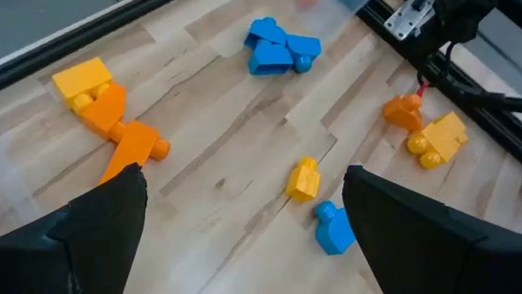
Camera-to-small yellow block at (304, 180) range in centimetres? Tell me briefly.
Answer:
Looks like 41.8 centimetres.
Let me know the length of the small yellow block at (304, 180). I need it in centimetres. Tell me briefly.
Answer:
6.4 centimetres end to end.
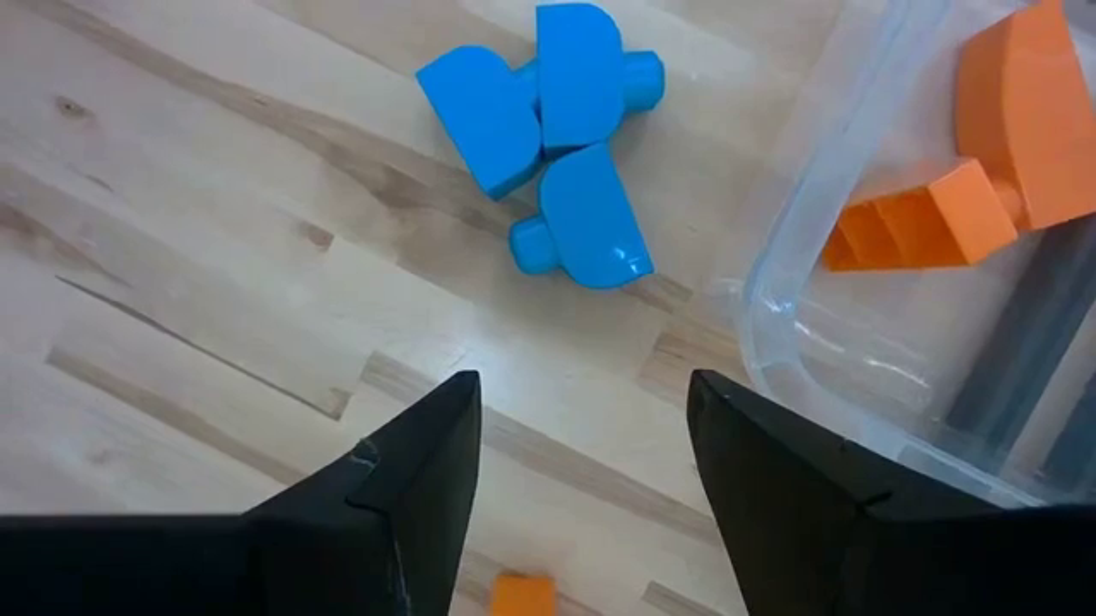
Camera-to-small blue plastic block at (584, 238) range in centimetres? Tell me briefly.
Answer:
Looks like 25.3 centimetres.
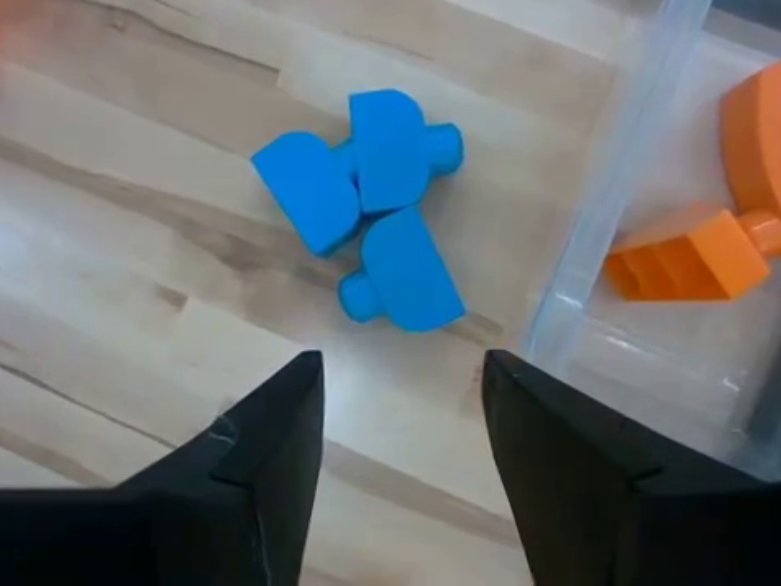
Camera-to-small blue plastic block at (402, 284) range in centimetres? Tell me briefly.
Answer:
Looks like 27.9 centimetres.
